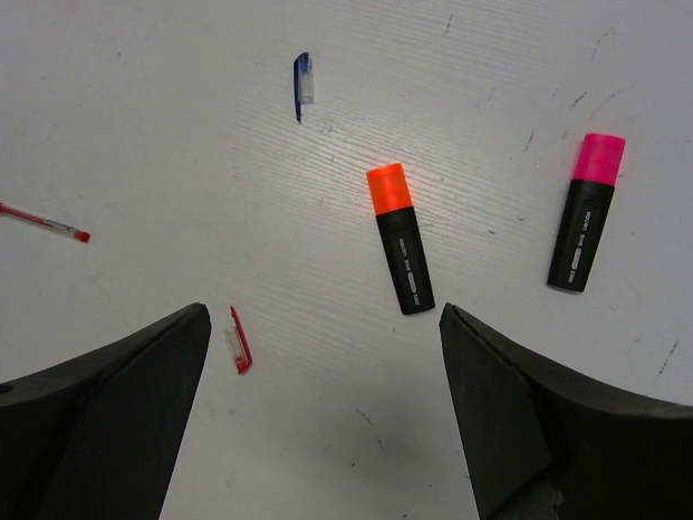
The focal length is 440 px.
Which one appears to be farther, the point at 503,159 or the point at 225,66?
the point at 225,66

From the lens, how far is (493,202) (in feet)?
1.02

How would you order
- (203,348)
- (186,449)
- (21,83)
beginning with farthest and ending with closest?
(21,83)
(186,449)
(203,348)

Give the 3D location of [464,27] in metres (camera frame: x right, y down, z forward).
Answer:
(0.086, -0.169, 0.318)

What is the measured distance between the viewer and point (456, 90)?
318mm

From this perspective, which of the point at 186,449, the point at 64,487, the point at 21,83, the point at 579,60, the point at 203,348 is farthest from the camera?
the point at 21,83

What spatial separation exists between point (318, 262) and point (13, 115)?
0.960 ft

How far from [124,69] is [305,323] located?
254 mm

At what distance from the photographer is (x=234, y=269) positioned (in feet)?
1.10

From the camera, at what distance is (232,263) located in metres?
0.34

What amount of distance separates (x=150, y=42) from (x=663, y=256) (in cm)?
41.6

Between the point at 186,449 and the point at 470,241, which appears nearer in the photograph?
the point at 470,241

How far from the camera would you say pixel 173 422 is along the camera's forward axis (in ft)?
0.39

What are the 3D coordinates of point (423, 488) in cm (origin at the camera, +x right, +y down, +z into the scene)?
(5.6, 16.5, 31.2)

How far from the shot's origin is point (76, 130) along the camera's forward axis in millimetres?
358

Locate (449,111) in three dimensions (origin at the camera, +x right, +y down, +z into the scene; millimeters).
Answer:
(74, -108, 318)

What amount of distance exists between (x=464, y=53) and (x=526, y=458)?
0.30 meters

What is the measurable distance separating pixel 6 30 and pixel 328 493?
0.46 meters

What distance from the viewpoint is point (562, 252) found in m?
0.29

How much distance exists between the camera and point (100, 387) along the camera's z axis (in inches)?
3.25

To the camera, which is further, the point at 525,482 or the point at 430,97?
the point at 430,97

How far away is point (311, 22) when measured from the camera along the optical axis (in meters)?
0.33

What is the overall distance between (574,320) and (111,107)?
0.39 m
